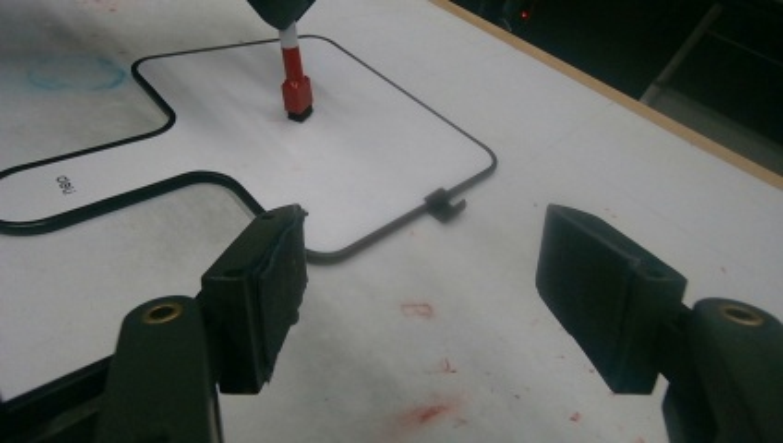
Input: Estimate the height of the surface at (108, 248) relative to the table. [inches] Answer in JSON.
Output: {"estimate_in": 0.0}
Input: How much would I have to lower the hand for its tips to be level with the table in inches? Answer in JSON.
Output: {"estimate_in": 2.6}
